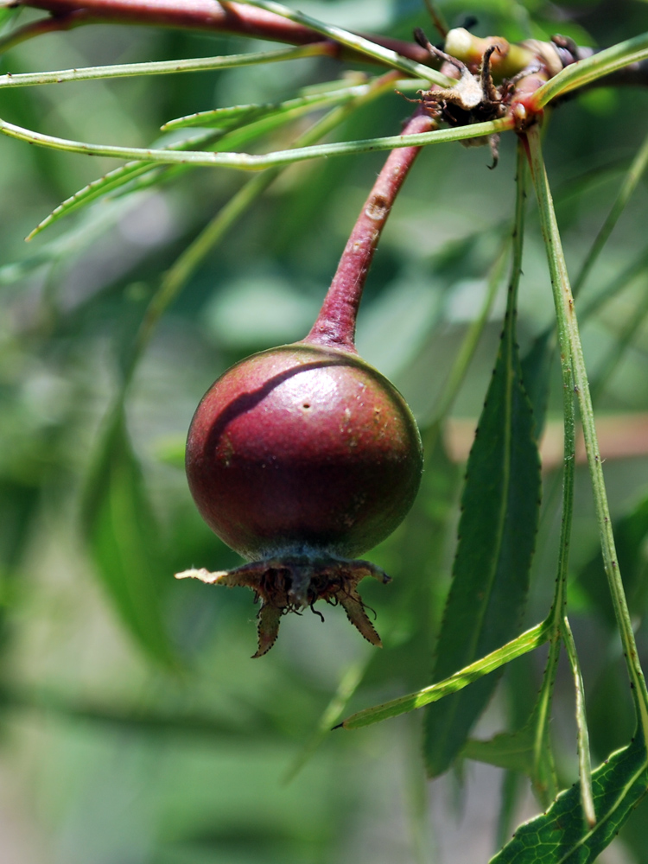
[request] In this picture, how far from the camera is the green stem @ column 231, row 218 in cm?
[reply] around 16.0 cm
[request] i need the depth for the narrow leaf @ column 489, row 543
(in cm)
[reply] around 13.1 cm
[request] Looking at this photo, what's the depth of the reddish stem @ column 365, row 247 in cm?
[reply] around 12.0 cm
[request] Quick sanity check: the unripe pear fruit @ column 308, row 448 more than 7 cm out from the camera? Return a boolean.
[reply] true
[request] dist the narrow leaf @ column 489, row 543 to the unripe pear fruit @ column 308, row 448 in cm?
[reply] around 2.8 cm
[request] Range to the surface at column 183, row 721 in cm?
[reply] around 21.5 cm
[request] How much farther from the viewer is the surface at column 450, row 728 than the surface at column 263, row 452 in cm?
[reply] around 2.1 cm
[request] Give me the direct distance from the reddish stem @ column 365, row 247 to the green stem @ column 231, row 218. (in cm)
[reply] around 4.3 cm
